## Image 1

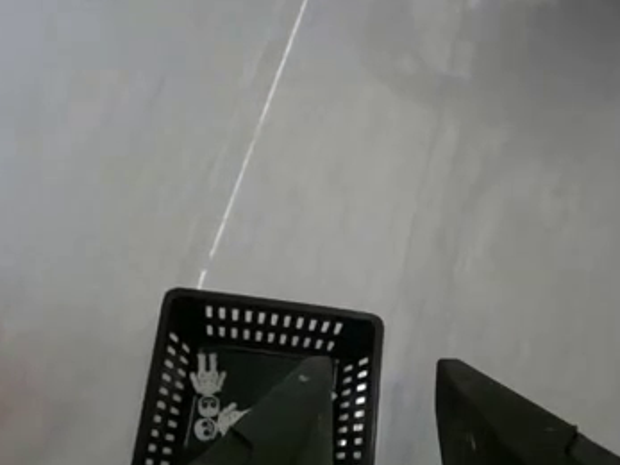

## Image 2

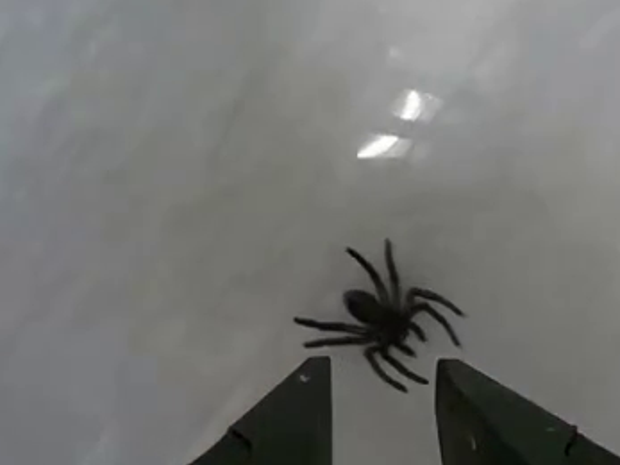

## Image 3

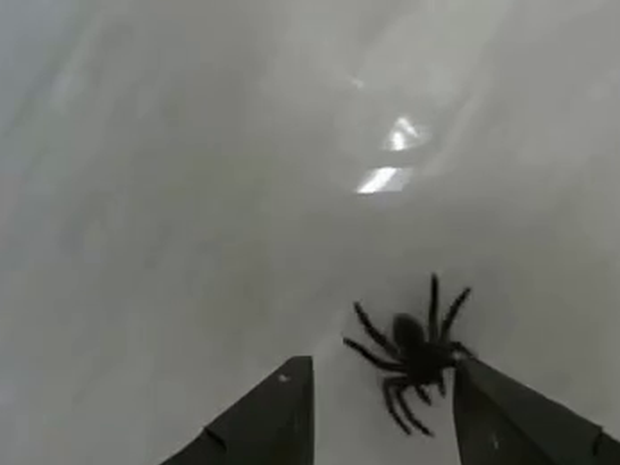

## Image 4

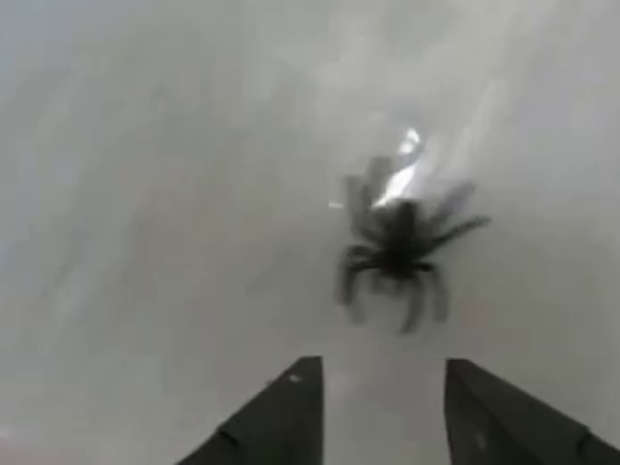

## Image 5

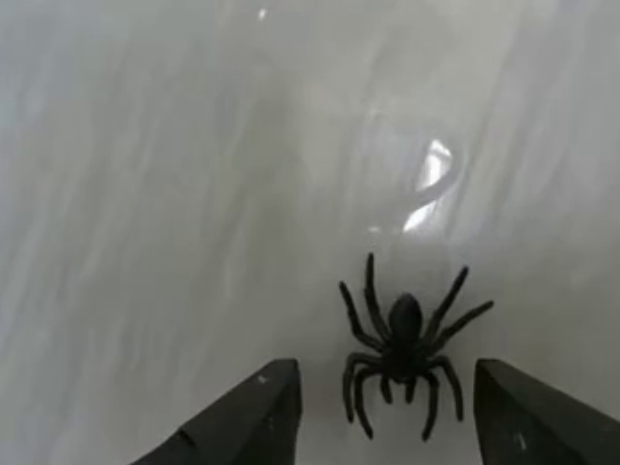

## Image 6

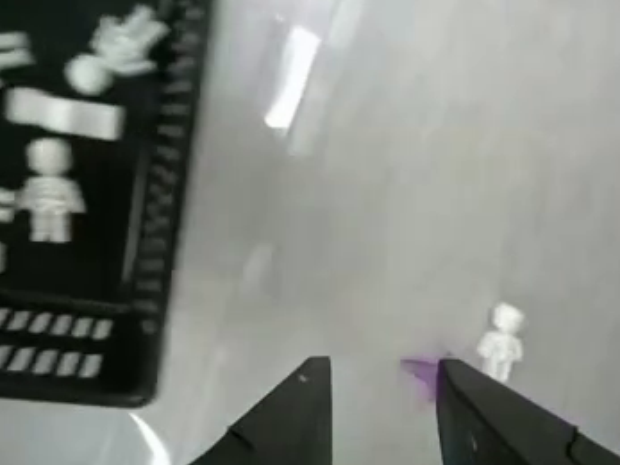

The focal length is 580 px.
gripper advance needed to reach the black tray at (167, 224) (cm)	7.2
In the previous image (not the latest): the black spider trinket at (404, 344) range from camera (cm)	11.1
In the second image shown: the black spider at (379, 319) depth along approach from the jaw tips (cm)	2.3
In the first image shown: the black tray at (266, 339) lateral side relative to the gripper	left
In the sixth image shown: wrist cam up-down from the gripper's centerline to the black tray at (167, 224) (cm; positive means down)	-1.3
